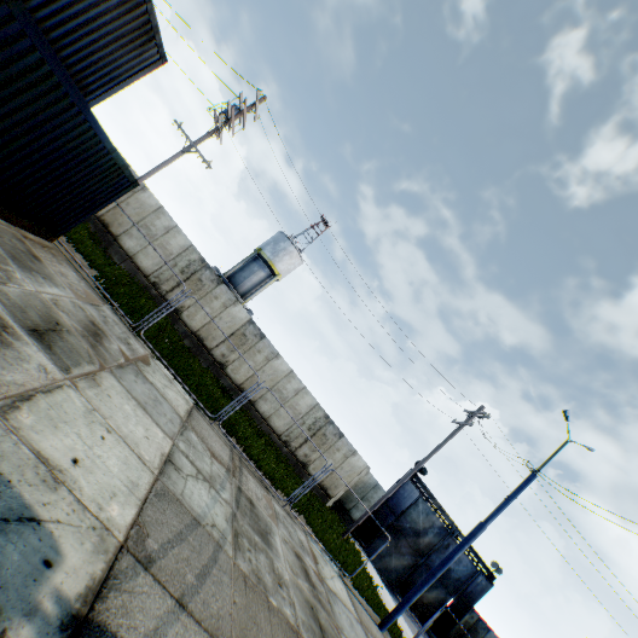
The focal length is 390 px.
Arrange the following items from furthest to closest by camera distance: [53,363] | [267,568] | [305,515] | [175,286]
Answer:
[175,286]
[305,515]
[267,568]
[53,363]

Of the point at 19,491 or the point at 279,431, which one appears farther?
the point at 279,431

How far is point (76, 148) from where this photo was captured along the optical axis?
8644 millimetres

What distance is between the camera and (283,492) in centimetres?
1486

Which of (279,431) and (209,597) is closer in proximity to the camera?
(209,597)

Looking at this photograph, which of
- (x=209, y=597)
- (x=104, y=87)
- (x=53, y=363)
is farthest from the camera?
(x=104, y=87)

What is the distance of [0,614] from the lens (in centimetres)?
261

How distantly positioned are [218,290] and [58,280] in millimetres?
11589

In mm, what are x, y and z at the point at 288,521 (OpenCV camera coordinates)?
(-996, 6545, 12144)

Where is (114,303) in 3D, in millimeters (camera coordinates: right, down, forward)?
(-6242, -429, 11878)

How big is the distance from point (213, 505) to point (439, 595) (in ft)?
90.1

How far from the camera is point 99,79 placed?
1115cm

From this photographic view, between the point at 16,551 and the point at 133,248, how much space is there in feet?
62.7

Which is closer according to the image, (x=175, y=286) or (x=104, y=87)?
(x=104, y=87)

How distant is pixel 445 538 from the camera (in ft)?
88.9

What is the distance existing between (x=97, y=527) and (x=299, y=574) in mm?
6672

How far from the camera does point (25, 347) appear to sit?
5634mm

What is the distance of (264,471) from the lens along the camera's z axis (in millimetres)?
15219

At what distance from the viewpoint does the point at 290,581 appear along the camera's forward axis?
8222 millimetres

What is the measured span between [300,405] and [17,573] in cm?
1896

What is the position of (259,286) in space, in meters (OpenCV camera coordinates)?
(-6.11, -3.16, 39.72)

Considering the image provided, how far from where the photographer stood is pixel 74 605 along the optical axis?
3.15 meters

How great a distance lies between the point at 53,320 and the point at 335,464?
18.0 m
